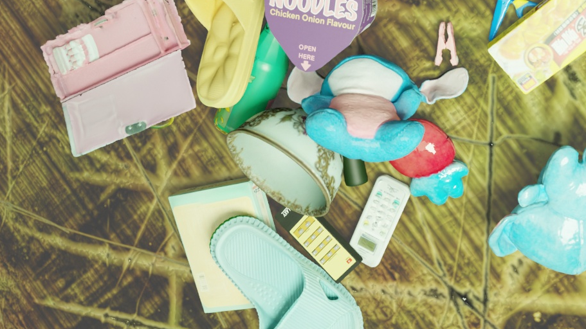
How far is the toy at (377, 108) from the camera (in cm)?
70.6
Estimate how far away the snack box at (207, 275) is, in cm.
88.9
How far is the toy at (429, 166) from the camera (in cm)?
76.8
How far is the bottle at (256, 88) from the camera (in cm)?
80.4
